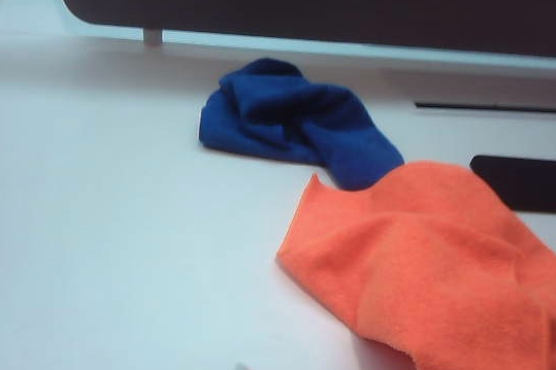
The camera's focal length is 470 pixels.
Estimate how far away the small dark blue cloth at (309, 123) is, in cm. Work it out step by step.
True size ~ 20.2 cm
Edges: (212, 94), (399, 151)
Size in pixels = sqrt((399 - 212)**2 + (151 - 94)**2) = 195 px
Distance = focal length * true size / size in pixels = 470 * 20.2 / 195 = 48.7 cm
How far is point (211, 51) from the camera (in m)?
0.618
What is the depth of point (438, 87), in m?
0.637
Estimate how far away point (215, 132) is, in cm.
45.2
